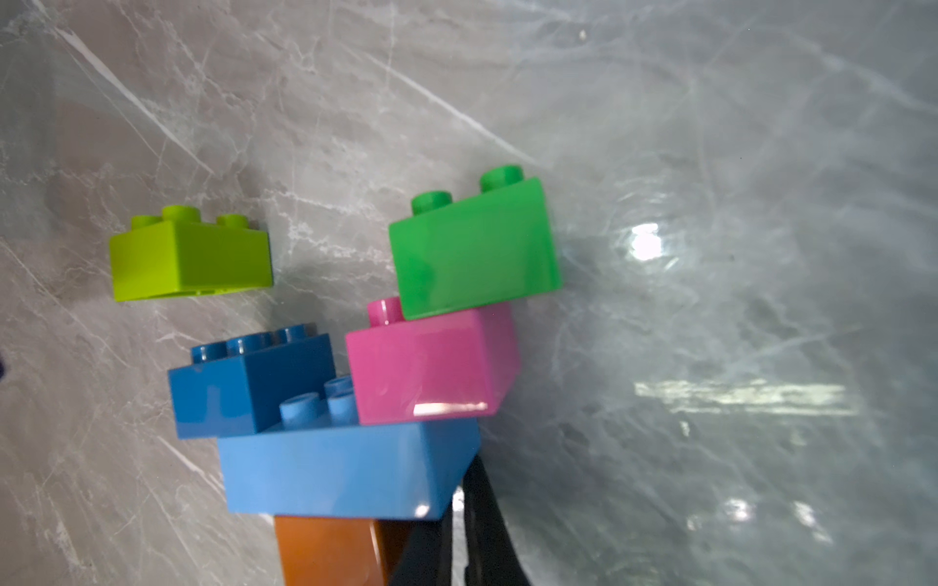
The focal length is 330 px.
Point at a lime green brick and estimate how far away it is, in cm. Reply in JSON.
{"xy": [177, 257], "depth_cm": 9.5}
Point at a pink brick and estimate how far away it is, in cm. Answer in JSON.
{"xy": [437, 367], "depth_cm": 6.5}
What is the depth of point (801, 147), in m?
0.070
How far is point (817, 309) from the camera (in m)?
0.070
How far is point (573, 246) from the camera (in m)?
0.086
